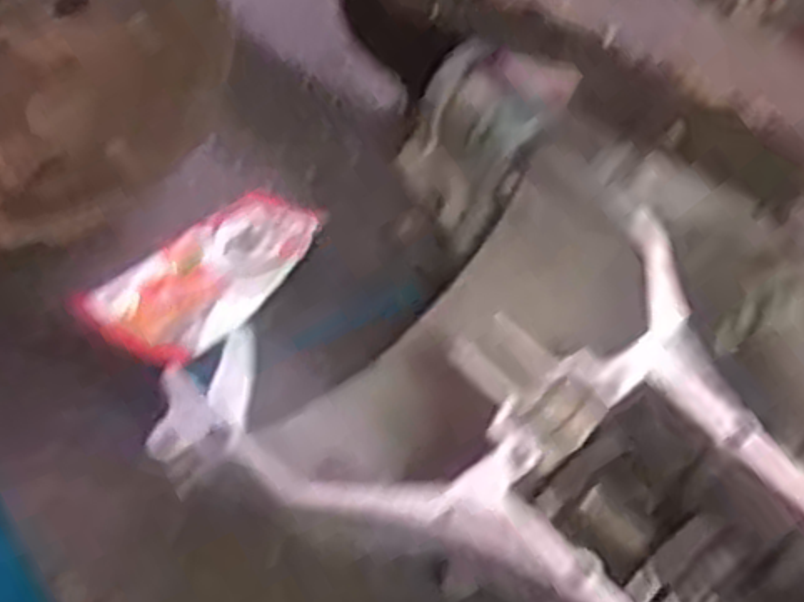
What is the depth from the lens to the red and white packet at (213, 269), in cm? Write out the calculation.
Opposite edges: (109, 344), (321, 215)
True size across the line of sight ~ 16.5 cm
Size in the image = sqrt((321 - 109)**2 + (344 - 215)**2) = 248 px
Focal length ~ 1200 px
Depth = focal length * true size / size in the image = 1200 * 16.5 / 248 = 79.8 cm
